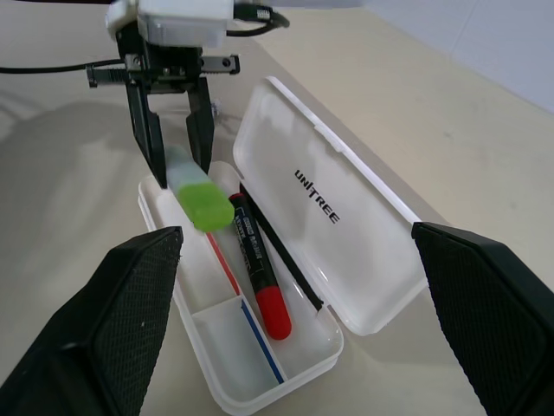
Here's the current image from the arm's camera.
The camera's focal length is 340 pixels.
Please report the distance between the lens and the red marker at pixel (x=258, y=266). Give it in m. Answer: About 0.245m.
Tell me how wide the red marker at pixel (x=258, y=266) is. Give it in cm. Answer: About 1.7cm.
